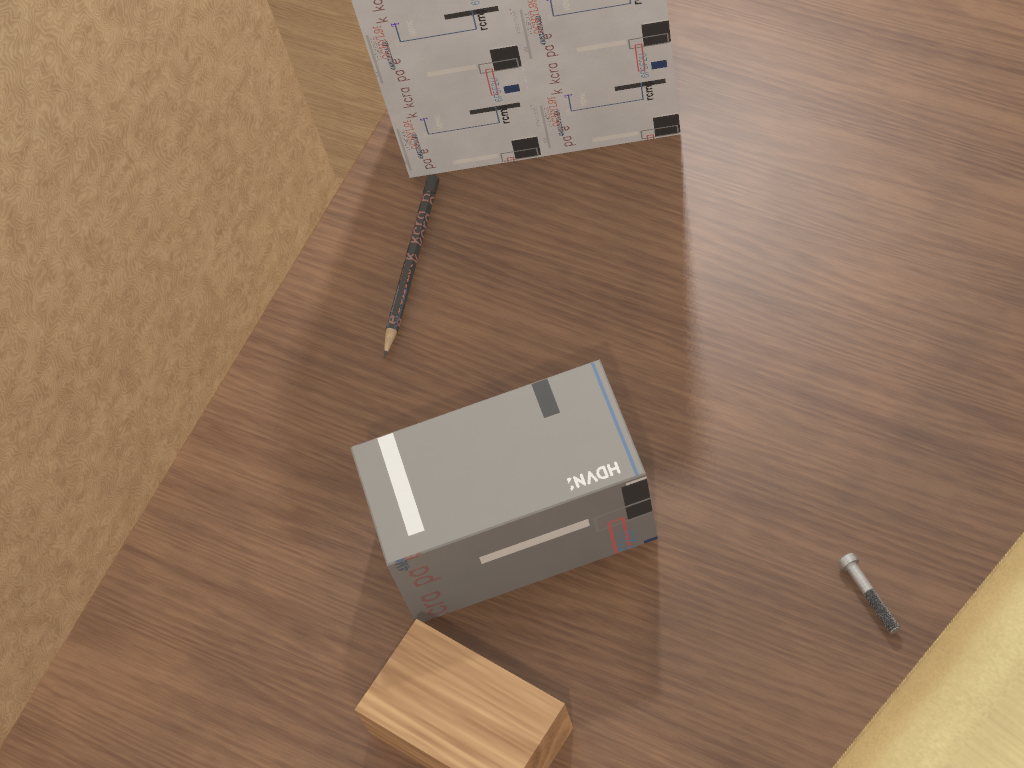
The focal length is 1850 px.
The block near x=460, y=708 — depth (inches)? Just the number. 34
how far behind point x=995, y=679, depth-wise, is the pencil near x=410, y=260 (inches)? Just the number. 25
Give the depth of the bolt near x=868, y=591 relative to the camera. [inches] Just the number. 35
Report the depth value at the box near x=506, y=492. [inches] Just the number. 34
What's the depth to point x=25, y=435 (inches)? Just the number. 54
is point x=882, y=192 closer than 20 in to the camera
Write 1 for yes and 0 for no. 0
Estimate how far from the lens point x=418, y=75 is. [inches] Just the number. 39
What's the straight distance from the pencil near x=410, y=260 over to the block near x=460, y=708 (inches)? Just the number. 11
